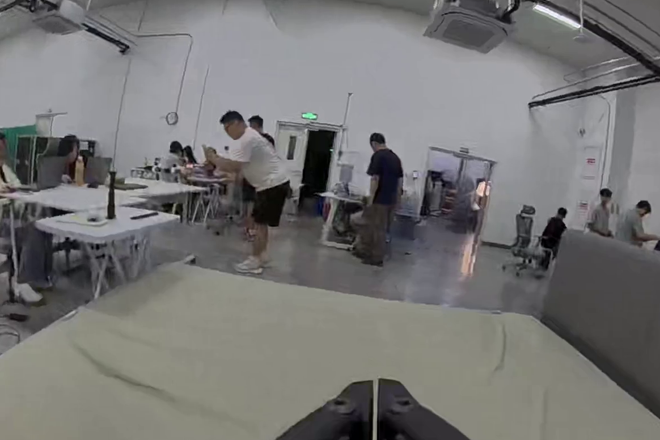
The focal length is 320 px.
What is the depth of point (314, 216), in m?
7.344
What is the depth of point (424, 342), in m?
1.157
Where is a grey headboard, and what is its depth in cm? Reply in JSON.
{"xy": [619, 301], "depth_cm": 102.9}
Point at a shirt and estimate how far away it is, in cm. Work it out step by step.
Position in the image: (385, 165)
Endpoints: (377, 203), (390, 150)
Span in the image = √((390 - 377)² + (203 - 150)²) = 55 px
Actual span ≈ 73.2 cm
Depth = focal length × actual span / span in the image = 320 × 73.2 / 55 = 425.9 cm
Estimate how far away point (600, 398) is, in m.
0.824
